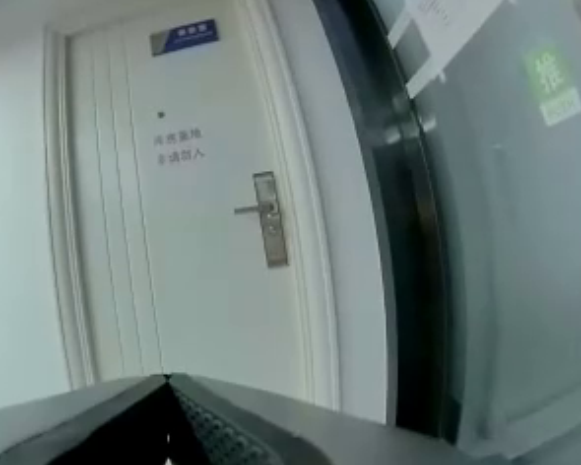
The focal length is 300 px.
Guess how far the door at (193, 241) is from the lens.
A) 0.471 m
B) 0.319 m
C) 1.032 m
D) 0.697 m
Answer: C
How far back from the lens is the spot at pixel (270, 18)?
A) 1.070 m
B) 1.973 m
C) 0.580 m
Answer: A
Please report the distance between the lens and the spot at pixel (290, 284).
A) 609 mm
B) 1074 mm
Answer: B
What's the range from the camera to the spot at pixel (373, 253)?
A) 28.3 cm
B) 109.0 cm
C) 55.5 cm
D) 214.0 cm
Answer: B
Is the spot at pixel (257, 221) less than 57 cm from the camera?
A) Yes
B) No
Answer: B
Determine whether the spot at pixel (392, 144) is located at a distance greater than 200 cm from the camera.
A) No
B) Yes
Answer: A
